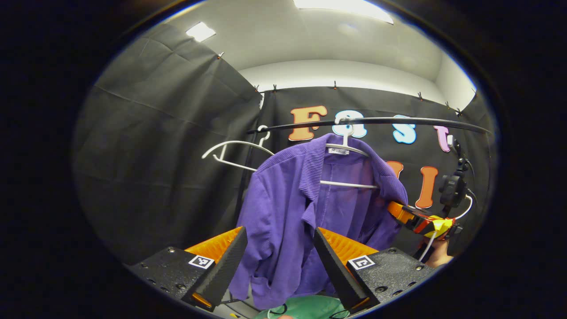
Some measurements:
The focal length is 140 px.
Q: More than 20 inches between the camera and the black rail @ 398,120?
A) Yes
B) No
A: B)
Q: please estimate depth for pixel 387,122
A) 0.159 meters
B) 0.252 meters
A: B)
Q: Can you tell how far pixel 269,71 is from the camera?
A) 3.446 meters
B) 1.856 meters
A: B)
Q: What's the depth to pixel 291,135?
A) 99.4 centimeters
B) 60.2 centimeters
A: A)
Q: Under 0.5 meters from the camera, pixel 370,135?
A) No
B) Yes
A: A)
